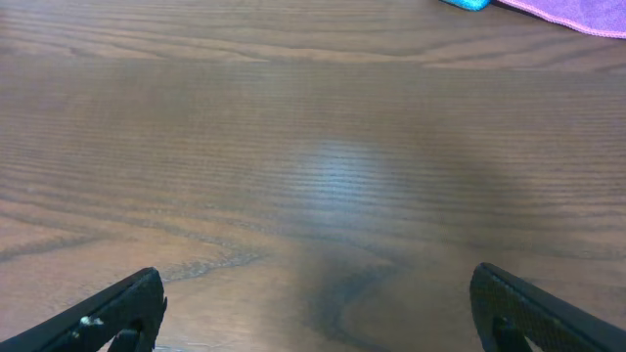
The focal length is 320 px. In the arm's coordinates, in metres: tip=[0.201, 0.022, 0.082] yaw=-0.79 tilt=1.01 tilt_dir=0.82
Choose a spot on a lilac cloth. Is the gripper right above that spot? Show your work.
Lilac cloth: pixel (592, 16)
Spot straight below the gripper: (319, 332)
Error right in the image ≈ 0.258 m
Error up in the image ≈ 0.268 m
Image right, in the arm's axes = (cos(yaw), sin(yaw)) = (cos(-0.79), sin(-0.79)) = (0.704, -0.710)
Image up, in the arm's axes = (-sin(yaw), cos(yaw)) = (0.710, 0.704)
Move = error right · image right + error up · image up = 0.258 · (0.704, -0.710) + 0.268 · (0.710, 0.704) = (0.372, 0.005) m
Target = tip + move = (0.201, 0.022) + (0.372, 0.005) = (0.573, 0.027) m
Distance to move = √(0.372² + 0.005²) = 0.372 m
Lined up (within 0.02 m)? 0.372 ≥ 0.02, so no
